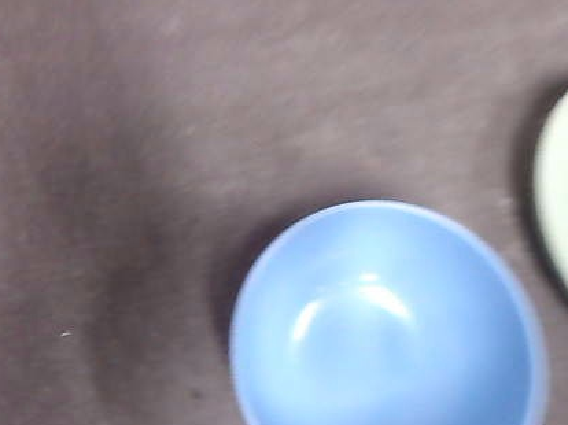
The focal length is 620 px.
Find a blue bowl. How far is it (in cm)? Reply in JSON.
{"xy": [387, 350], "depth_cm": 31.2}
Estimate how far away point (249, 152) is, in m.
0.327
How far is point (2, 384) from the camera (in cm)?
27.1
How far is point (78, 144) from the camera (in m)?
0.305
